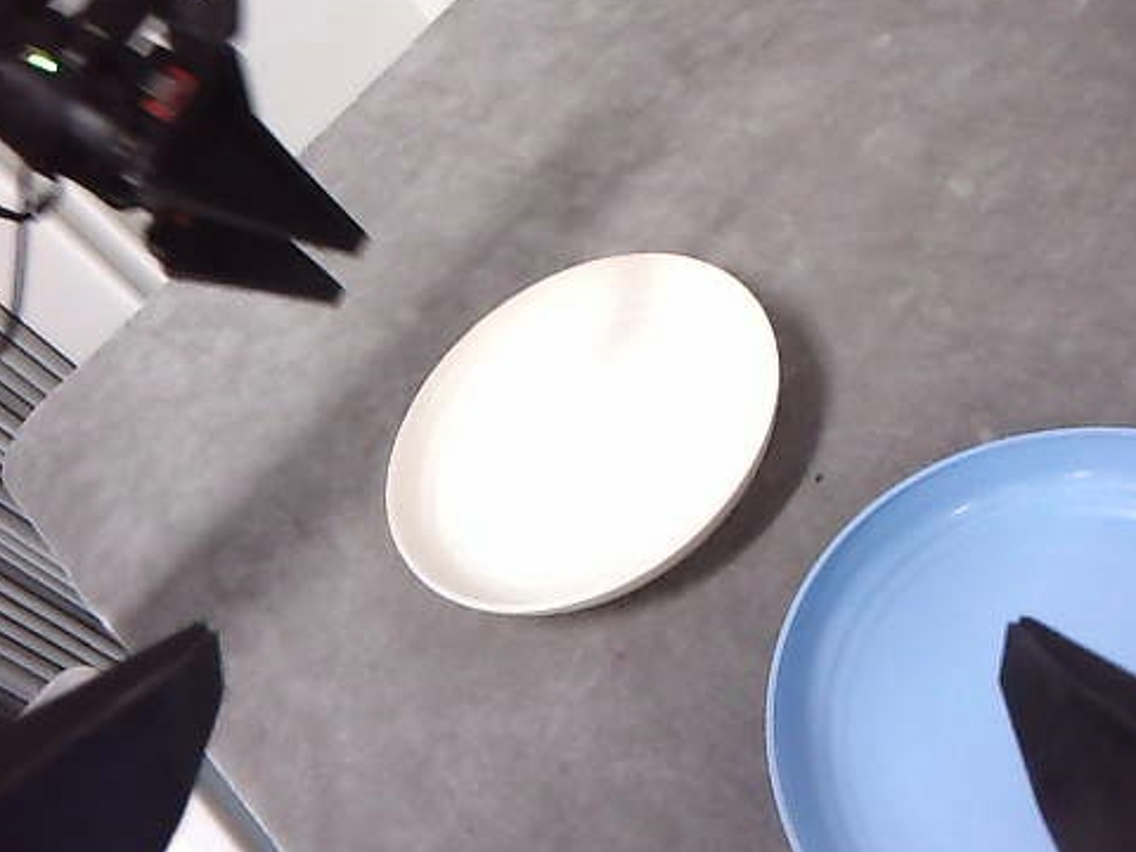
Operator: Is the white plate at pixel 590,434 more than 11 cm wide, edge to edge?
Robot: Yes.
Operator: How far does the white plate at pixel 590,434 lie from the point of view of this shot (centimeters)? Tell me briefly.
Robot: 50.3 cm, roughly.
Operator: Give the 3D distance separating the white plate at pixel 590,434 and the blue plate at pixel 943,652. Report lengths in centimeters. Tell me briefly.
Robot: Approximately 19.6 cm.
